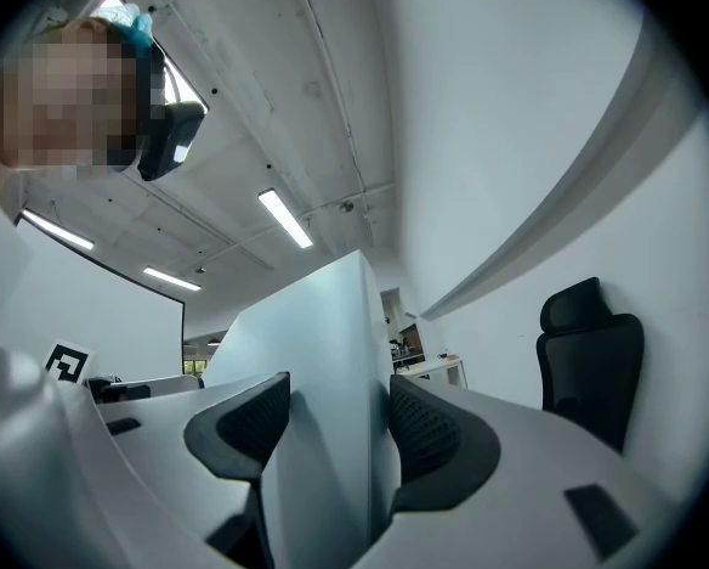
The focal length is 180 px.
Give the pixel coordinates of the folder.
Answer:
(318, 384)

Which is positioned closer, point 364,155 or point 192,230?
point 364,155

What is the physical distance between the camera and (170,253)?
111.57 inches

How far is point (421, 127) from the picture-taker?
107.7 cm

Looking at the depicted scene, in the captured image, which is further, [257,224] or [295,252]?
[295,252]

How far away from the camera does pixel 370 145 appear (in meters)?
1.747

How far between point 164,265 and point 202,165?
10.711 feet

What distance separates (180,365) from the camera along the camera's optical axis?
88.4 cm

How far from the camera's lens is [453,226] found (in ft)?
4.048

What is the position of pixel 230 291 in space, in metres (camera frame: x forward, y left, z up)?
(4.378, 3.387, -0.178)

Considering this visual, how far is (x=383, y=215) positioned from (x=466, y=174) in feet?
7.176

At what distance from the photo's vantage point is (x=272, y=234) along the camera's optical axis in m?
3.206

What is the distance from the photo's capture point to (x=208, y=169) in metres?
1.644

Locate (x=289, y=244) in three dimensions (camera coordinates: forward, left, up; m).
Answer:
(3.657, 1.349, 0.834)

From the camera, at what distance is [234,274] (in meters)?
4.342

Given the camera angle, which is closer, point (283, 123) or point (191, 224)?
point (283, 123)

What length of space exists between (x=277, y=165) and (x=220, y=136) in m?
0.730

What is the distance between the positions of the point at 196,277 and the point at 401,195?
522.3cm
